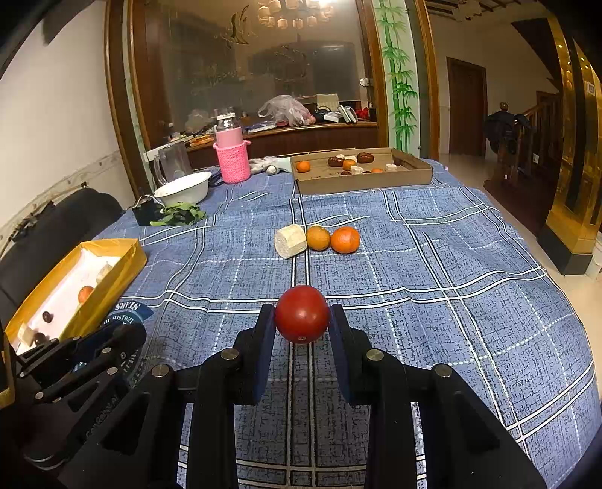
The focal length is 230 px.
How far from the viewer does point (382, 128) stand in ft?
2.72

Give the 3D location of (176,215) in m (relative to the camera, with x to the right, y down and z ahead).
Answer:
(-0.228, -0.066, 0.385)

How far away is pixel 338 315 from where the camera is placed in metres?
0.10

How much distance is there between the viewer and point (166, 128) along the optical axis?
1.09 meters

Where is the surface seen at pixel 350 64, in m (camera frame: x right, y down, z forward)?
(0.247, -0.895, 0.818)

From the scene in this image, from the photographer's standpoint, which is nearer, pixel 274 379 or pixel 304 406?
pixel 304 406

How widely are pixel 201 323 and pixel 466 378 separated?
24.3cm

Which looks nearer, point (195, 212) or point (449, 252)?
point (449, 252)

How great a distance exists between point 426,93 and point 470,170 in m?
2.94

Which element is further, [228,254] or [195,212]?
[195,212]

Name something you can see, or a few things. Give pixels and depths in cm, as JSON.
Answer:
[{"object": "red fruit", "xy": [302, 314], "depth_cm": 10.6}]

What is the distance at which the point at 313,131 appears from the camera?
0.85 meters

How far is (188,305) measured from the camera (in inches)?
9.04

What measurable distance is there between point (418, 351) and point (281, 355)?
0.11 meters

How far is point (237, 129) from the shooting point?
0.51m

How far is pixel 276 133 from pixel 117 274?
0.83 metres

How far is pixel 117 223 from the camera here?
48.2cm

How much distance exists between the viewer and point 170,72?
0.89 m
